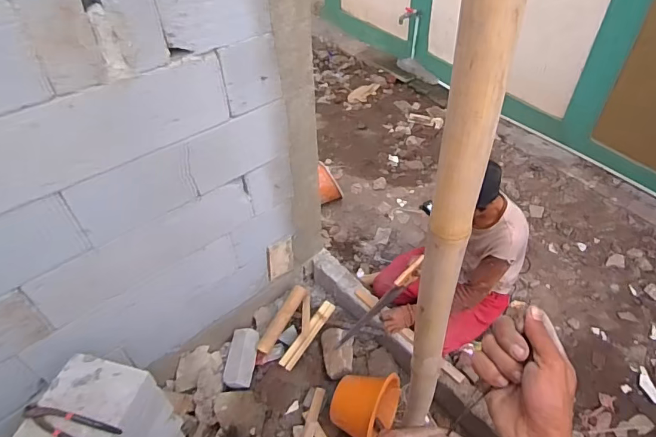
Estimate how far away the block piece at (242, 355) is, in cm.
162.9
